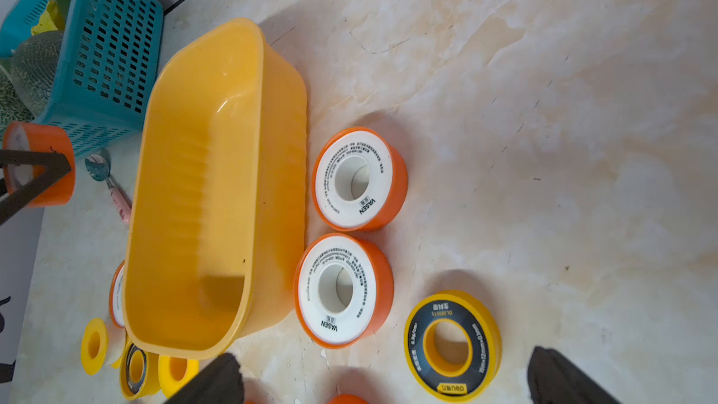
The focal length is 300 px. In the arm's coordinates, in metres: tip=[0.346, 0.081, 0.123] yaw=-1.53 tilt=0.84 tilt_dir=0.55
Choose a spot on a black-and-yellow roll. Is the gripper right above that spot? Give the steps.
Black-and-yellow roll: pixel (484, 341)
Where the gripper would land: (467, 329)
Offset right in the image ≈ 0.009 m
Offset up in the image ≈ -0.005 m
Image right, in the arm's axes = (cos(yaw), sin(yaw)) = (cos(-1.53), sin(-1.53)) = (0.041, -0.999)
Image up, in the arm's axes = (-sin(yaw), cos(yaw)) = (0.999, 0.041)
Move = offset right · image right + offset up · image up = 0.009 · (0.041, -0.999) + (-0.005) · (0.999, 0.041) = (-0.005, -0.009) m
New position = tip + move = (0.346, 0.081) + (-0.005, -0.009) = (0.341, 0.072) m
Length of the move = √((-0.005)² + (-0.009)²) = 0.010 m
Lined up (within 0.02 m)? 0.010 < 0.02, so yes
